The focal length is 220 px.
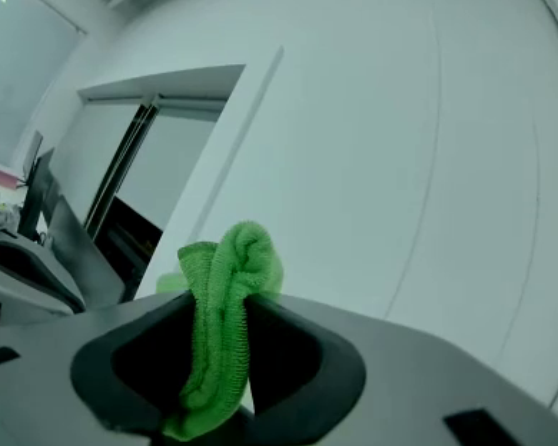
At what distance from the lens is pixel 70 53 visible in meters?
1.091

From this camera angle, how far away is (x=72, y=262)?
581 mm

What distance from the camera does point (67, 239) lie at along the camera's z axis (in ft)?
2.041

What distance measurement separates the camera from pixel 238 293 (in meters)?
0.098

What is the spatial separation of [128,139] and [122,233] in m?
0.572

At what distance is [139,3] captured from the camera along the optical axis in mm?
1340

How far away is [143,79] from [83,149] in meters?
0.897

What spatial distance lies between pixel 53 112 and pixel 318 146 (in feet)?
8.382

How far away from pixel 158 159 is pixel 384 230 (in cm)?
98.7

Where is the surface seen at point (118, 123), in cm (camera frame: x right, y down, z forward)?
(-105.9, -65.1, 108.2)

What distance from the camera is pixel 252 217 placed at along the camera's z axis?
1.733 feet

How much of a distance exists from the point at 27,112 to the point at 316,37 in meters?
2.602

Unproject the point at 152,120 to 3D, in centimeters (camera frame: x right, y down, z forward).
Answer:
(-70.8, -57.9, 99.9)

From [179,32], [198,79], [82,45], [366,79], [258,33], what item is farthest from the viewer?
[82,45]

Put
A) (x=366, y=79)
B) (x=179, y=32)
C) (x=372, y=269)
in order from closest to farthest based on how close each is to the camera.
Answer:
(x=372, y=269)
(x=366, y=79)
(x=179, y=32)

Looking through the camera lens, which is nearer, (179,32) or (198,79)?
(198,79)

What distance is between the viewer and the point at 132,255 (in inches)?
36.32

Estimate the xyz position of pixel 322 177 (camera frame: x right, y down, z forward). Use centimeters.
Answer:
(10.2, -10.1, 49.7)

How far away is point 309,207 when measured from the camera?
0.494 m

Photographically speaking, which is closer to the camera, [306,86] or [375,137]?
[375,137]

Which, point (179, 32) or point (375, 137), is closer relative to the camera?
point (375, 137)

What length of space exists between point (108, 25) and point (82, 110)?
3.397ft

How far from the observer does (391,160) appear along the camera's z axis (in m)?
0.459
